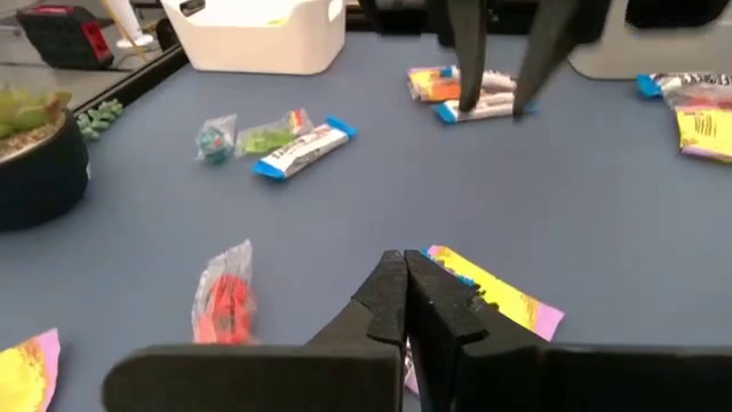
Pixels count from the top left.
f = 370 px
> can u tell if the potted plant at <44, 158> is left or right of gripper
left
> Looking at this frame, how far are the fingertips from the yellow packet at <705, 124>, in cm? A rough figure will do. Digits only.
34
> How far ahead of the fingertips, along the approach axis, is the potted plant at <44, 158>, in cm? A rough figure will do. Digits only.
13
